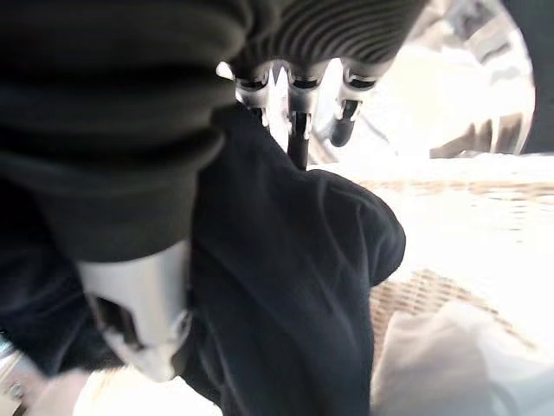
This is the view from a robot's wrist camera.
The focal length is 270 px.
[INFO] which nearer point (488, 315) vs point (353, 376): point (353, 376)
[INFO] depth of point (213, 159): 0.087 m
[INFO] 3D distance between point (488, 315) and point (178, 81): 0.219 m
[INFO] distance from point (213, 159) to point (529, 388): 0.182 m
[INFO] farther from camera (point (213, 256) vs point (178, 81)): point (213, 256)
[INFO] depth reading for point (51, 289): 0.092 m
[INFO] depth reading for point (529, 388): 0.130 m
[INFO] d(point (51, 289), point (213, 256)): 0.055 m
